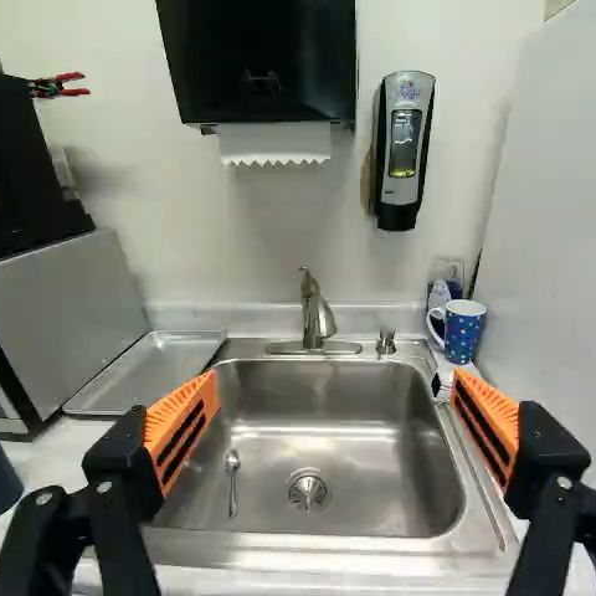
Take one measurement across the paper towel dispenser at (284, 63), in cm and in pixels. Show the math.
Real span ≈ 26.4 cm
Edge pixels: (168, 63), (355, 63)
Span in pixels = 355 - 168 = 187 px
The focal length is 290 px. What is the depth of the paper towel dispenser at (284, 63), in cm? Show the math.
Depth = focal length * real span / span in pixels = 290 * 26.4 / 187 = 40.9 cm
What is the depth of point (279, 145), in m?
0.48
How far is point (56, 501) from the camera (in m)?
0.10
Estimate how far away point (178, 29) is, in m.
0.39
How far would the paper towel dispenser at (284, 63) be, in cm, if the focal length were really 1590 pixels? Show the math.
Depth = focal length * real span / span in pixels = 1590 * 26.4 / 187 = 224.5 cm
